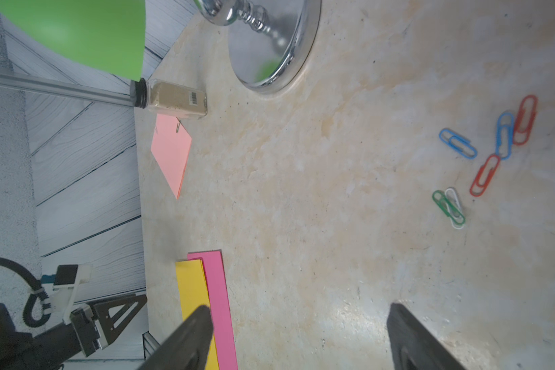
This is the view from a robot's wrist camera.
<question>Can you tell me the distance from the gripper's fingers to the pink sheet at column 211, row 258, in millimeters? No need to be exact. Tell me briefly.</question>
<answer>approx 365 mm</answer>
<question>Can you tell me the distance from the gripper's fingers to the green paperclip, in millimeters? No need to be exact. Tell me briefly.</question>
<answer>approx 132 mm</answer>
